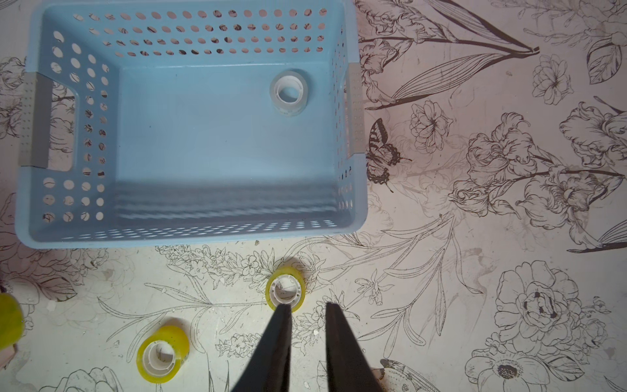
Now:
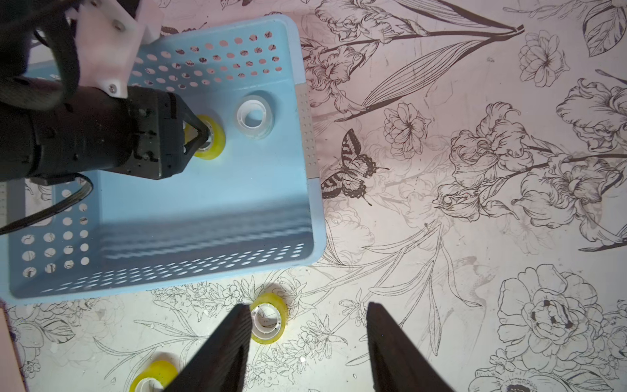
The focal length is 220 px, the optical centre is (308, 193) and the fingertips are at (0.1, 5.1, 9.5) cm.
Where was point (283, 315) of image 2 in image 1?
[302, 288]
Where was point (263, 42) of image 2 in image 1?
[315, 19]
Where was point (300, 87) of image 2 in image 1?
[354, 66]
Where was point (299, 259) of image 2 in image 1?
[340, 227]
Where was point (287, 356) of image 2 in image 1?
[300, 328]
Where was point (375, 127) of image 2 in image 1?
[402, 120]
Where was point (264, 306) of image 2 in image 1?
[283, 277]
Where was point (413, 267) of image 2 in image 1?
[426, 253]
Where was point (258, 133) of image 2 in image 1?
[292, 109]
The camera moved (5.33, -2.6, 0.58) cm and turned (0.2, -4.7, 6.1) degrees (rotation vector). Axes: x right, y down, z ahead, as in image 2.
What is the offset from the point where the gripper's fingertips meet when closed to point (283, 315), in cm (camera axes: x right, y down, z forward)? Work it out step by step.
Match in image 1: (302, 288)
Lens distortion: small
Without the rotation = (302, 288) rotated by (-0.2, 4.7, -6.1) degrees = (330, 288)
Disparity in x = 330 − 283 = 47 px
Pixels from centre = 330 − 308 = 22 px
Depth = (focal length × move right − pixels from centre × move ahead) ÷ disparity = (220 × 5.33 − 22 × 0.58) ÷ 47 = (1172.6 − 12.76) ÷ 47 = 1159.84 ÷ 47 = 24.7 cm
Right of the camera ≈ -2.8 cm
Down from the camera ≈ 12.8 cm
From the fingertips = (right, down, depth) − fingertips = (-2.8, 12.8, 24.7) − (0.1, 5.1, 9.5) = (-2.9, 7.7, 15.2) cm
Between the fingers? no
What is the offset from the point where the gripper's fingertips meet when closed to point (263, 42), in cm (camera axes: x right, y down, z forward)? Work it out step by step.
Match in image 1: (315, 19)
Lens distortion: small
Without the rotation = (315, 19) rotated by (-0.2, 4.7, -6.1) degrees = (315, 19)
Disparity in x = 315 − 263 = 52 px
Pixels from centre = 315 − 308 = 7 px
Depth = (focal length × move right − pixels from centre × move ahead) ÷ disparity = (220 × 5.33 − 7 × 0.58) ÷ 52 = (1172.6 − 4.06) ÷ 52 = 1168.54 ÷ 52 = 22.5 cm
Right of the camera ≈ -4.6 cm
Down from the camera ≈ -14.3 cm
From the fingertips = (right, down, depth) − fingertips = (-4.6, -14.3, 22.5) − (0.1, 5.1, 9.5) = (-4.7, -19.4, 13.0) cm
Between the fingers? no
